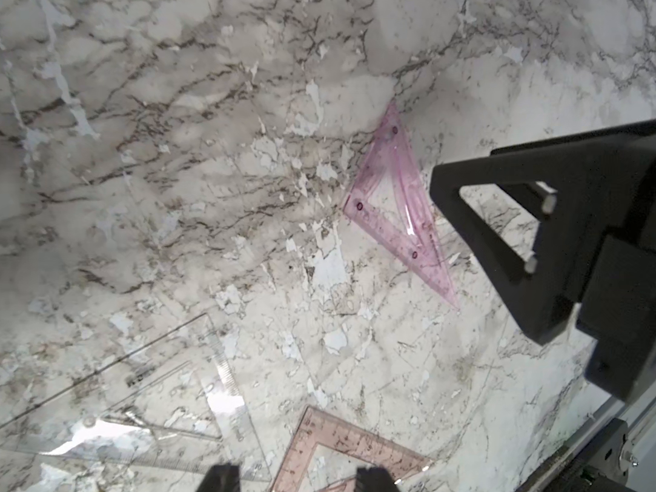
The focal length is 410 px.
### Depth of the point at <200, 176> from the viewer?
About 169 mm.

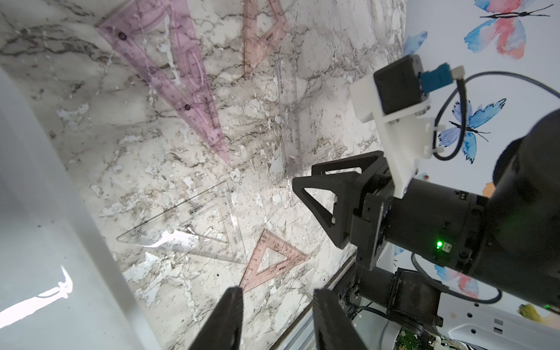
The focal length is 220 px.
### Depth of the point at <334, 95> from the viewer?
About 323 mm.

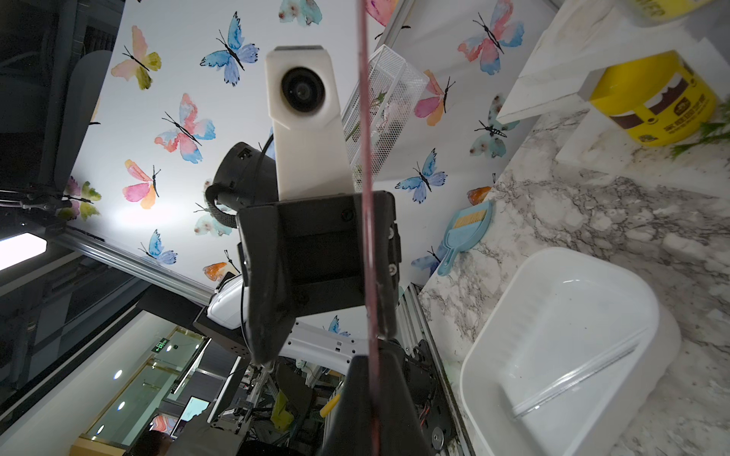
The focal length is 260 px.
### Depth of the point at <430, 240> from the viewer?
About 748 mm.

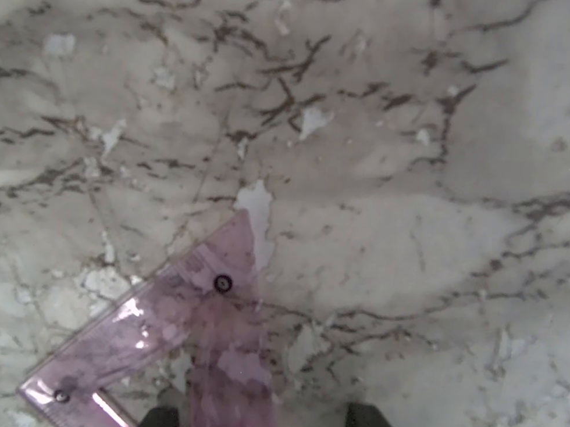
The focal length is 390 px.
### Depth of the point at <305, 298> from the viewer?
About 88 mm.

